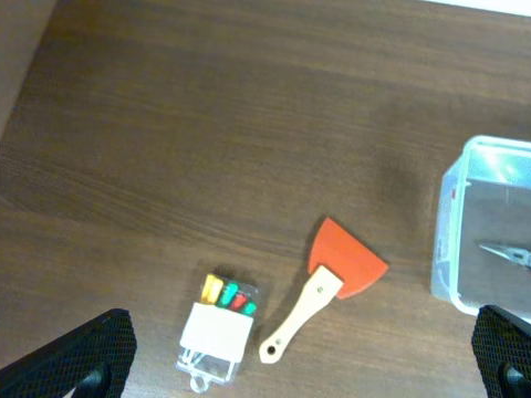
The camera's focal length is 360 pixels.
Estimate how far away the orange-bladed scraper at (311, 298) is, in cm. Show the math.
True size: about 18.0 cm
Endpoints: (261, 361), (358, 241)
Size in pixels = sqrt((358 - 261)^2 + (361 - 241)^2) = 154 px
Distance from the camera = focal length * true size / size in pixels = 360 * 18.0 / 154 = 42.1 cm
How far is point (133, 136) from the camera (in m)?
0.496
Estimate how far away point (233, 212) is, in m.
0.467
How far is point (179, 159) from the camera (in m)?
0.487
